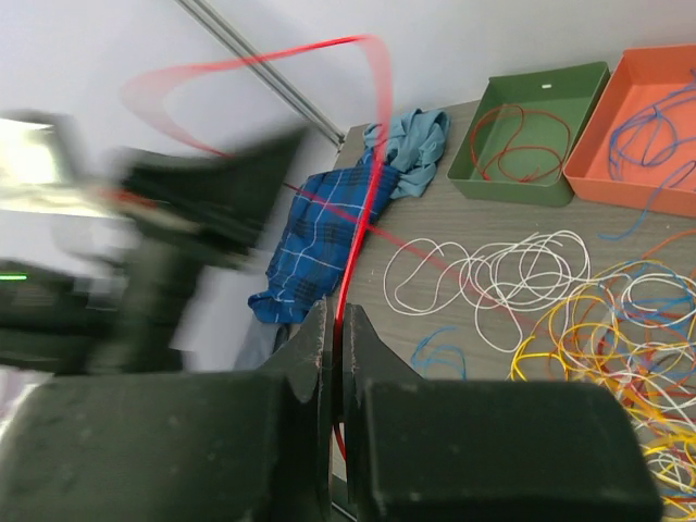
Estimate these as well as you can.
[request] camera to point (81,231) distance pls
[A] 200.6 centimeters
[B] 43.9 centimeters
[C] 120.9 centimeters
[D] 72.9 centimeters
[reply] [D] 72.9 centimeters
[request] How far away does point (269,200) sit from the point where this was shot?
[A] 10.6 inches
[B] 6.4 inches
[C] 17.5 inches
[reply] [A] 10.6 inches
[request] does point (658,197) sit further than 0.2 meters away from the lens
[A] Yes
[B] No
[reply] [A] Yes
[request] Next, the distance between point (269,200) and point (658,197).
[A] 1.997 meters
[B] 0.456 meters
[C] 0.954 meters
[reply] [B] 0.456 meters
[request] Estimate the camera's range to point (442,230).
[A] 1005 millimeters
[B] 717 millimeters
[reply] [B] 717 millimeters
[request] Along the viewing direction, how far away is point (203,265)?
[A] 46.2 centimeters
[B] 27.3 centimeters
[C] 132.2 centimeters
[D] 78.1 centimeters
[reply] [B] 27.3 centimeters
